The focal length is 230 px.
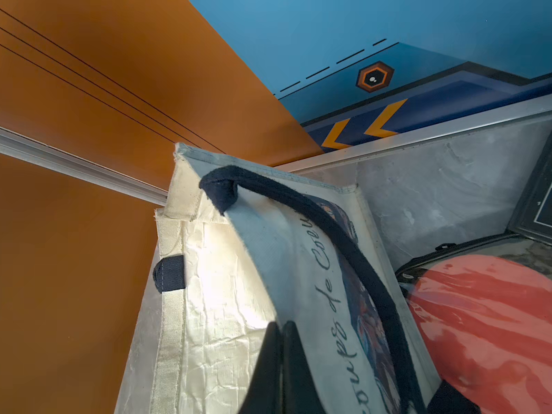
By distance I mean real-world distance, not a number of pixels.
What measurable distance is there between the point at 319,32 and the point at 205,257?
11.15 inches

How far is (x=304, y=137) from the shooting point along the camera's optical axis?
17.75 inches

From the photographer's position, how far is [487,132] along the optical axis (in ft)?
0.986

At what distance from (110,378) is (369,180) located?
0.833m

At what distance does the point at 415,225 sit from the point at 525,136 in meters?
0.159

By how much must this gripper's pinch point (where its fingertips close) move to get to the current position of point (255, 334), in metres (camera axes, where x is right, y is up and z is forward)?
(-0.026, -0.081, 0.161)

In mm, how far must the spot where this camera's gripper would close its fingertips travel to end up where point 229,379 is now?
200

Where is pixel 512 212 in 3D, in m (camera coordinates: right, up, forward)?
(0.250, -0.005, 0.238)

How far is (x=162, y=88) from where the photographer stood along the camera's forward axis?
1.220ft

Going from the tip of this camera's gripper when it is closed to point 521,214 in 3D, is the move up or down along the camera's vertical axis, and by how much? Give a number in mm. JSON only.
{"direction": "up", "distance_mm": 42}

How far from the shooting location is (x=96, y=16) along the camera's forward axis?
27.3cm

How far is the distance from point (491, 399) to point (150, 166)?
75.1 centimetres

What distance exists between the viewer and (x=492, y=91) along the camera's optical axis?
0.305 m

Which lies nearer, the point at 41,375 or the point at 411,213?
the point at 411,213

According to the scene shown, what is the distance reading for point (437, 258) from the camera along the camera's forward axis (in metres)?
0.273

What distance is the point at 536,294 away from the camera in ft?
0.711

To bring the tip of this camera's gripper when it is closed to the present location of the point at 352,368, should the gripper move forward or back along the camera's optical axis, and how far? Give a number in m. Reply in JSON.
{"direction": "forward", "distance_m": 0.023}

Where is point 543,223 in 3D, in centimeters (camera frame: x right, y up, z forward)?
(26.2, -1.5, 22.0)

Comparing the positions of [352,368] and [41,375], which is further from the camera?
[41,375]

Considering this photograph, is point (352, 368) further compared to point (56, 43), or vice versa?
point (56, 43)

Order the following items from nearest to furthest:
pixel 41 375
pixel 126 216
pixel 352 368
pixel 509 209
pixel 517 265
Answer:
pixel 352 368 → pixel 517 265 → pixel 509 209 → pixel 41 375 → pixel 126 216

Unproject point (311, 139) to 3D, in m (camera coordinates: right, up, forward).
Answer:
(0.070, 0.124, 0.455)

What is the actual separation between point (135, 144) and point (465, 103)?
641 mm

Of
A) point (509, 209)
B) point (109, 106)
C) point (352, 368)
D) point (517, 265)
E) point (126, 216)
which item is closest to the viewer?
point (352, 368)

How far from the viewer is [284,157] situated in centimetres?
52.9

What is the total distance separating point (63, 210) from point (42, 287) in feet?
0.589

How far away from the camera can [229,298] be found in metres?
0.278
